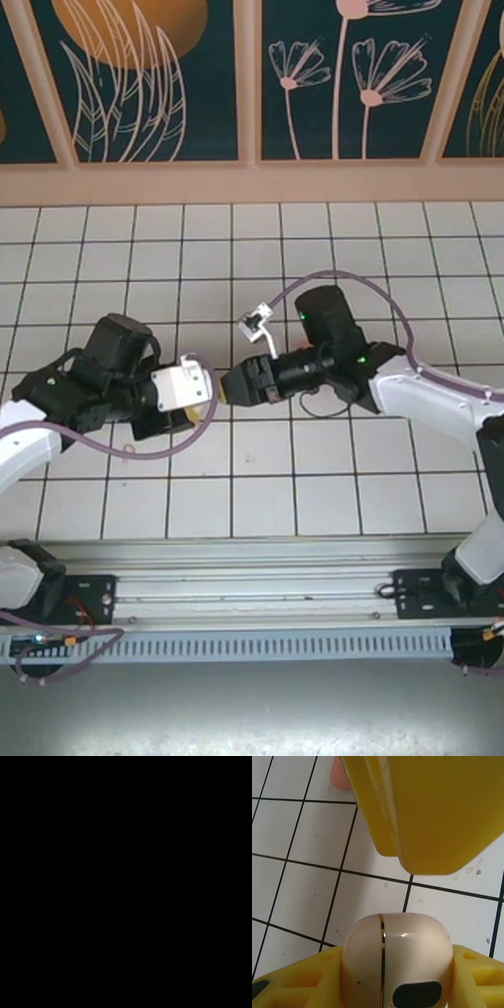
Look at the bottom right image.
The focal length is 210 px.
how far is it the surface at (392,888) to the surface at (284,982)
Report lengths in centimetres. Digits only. 20.1
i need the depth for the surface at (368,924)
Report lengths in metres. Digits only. 0.077
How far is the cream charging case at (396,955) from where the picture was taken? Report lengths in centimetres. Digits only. 7.1
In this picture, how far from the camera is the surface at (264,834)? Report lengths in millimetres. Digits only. 356
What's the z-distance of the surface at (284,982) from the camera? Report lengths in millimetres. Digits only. 63
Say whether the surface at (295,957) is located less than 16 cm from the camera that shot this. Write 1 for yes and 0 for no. 0
